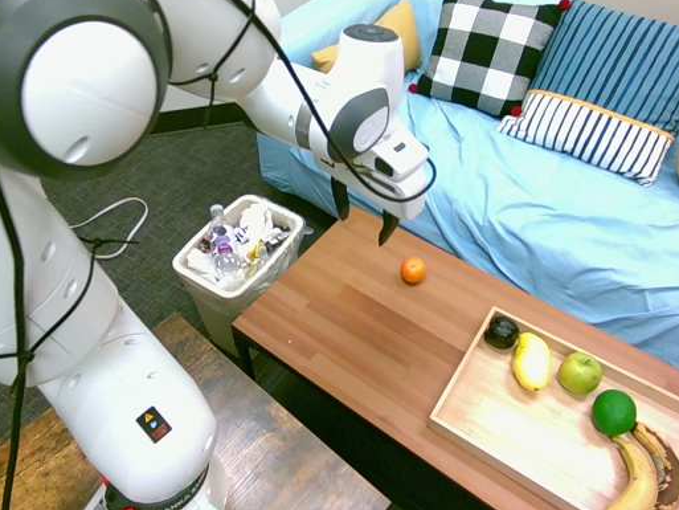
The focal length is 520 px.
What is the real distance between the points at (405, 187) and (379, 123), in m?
0.117
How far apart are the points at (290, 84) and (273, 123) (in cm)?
5.5
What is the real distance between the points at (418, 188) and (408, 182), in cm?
2.7
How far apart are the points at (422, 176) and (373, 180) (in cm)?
7.6
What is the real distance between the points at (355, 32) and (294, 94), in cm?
10.7
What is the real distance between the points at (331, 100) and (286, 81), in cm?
7.0
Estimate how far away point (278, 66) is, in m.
0.449
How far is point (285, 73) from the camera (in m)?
0.651
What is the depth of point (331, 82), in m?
0.624
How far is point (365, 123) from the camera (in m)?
0.626
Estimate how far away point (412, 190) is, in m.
0.740
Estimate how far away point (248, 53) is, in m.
0.410
